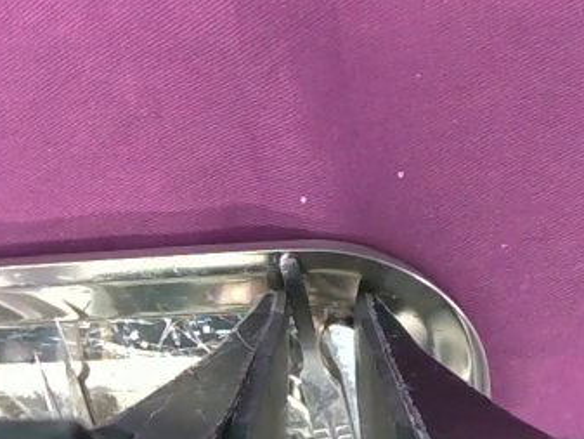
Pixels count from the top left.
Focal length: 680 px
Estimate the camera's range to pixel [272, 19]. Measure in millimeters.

around 123 millimetres

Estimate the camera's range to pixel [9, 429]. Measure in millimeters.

around 34 millimetres

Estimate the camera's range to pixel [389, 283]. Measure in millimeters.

around 140 millimetres

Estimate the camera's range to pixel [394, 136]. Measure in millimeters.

around 130 millimetres

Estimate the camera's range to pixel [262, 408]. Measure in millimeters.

around 106 millimetres

